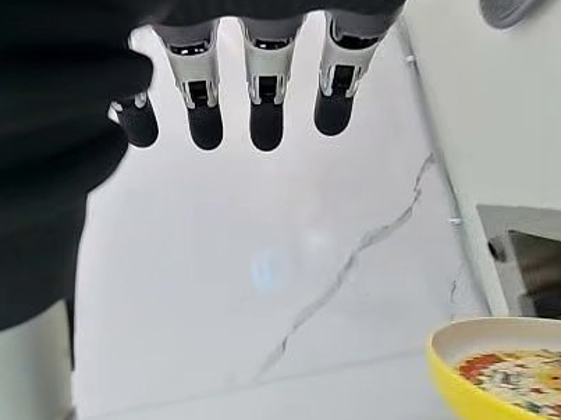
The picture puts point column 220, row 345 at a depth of 0.595 m.
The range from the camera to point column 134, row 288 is 0.600 m.
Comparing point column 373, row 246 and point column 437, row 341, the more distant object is point column 373, row 246.
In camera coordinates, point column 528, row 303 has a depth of 0.381 m.
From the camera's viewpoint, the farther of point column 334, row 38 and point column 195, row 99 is point column 195, row 99.
